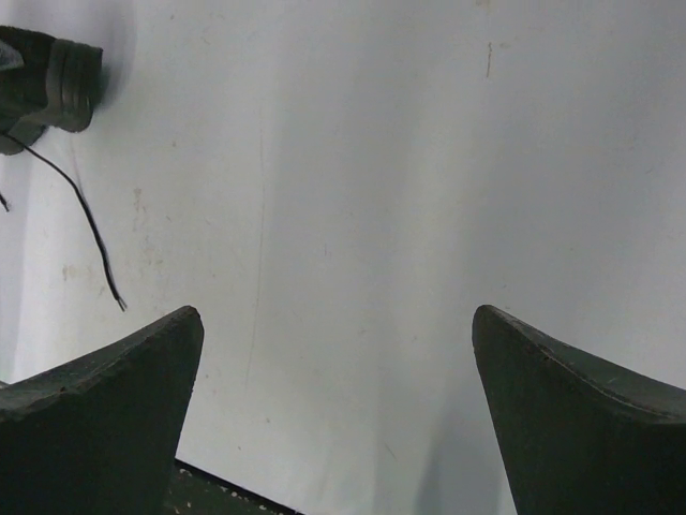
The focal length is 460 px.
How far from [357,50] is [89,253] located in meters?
0.380

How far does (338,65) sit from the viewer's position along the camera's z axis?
0.395 metres

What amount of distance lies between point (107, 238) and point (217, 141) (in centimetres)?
18.4

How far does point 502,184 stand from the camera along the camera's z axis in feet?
1.100

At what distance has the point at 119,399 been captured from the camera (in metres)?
0.093

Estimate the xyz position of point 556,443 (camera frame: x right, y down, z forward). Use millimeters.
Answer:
(42, 37, 92)

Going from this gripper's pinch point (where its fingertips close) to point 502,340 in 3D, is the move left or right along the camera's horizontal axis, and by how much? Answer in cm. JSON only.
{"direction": "right", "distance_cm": 4.4}

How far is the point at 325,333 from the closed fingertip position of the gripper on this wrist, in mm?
252

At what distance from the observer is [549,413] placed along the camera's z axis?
3.73 inches

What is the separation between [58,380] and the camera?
3.46 inches

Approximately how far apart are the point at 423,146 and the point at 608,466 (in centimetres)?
31.2

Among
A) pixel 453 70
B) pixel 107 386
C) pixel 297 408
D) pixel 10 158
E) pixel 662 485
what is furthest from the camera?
pixel 10 158

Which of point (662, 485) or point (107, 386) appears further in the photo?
point (107, 386)

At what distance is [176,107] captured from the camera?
18.75 inches

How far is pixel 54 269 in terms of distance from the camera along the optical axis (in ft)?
1.841

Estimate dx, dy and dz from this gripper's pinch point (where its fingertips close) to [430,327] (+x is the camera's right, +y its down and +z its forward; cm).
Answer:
(7.0, 3.6, 20.7)

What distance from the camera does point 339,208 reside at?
0.393m

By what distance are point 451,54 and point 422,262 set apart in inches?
6.33

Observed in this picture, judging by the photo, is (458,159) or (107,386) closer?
(107,386)

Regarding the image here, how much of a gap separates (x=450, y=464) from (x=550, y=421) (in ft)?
0.934

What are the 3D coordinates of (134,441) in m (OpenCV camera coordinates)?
(-0.046, 0.040, 0.099)

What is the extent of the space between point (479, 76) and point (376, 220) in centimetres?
13.2

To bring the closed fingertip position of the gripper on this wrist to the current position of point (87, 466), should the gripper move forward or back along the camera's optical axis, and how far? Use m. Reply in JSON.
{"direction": "back", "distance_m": 0.068}

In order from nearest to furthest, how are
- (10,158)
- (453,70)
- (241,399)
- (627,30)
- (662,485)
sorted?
(662,485), (627,30), (453,70), (241,399), (10,158)

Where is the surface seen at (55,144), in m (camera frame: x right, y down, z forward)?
(-0.359, -0.141, 0.565)

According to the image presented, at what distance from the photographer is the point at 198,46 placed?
0.465 meters

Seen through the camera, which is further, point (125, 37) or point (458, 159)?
point (125, 37)
